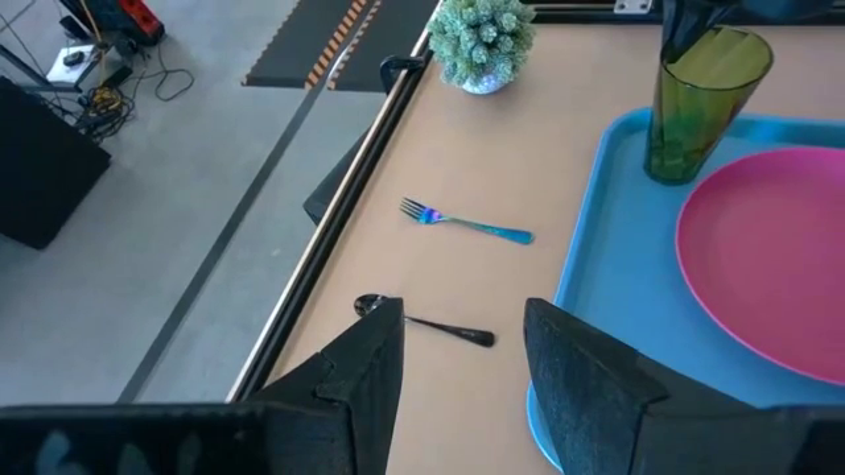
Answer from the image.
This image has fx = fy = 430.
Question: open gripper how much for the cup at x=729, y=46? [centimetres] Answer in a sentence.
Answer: The estimated width of the cup at x=729, y=46 is 8.1cm.

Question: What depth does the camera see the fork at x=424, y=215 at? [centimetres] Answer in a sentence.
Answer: The camera is separated from the fork at x=424, y=215 by 58.5cm.

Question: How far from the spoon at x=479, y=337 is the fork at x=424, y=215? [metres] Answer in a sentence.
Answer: A string stretched from the fork at x=424, y=215 to the spoon at x=479, y=337 would measure 0.187m.

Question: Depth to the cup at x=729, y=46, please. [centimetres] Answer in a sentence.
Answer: The camera is separated from the cup at x=729, y=46 by 41.4cm.

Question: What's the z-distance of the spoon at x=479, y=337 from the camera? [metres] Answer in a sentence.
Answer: The spoon at x=479, y=337 has a depth from the camera of 0.483m.

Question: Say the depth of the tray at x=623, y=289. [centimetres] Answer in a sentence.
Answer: From where the picture was taken, the tray at x=623, y=289 is about 46.3cm away.

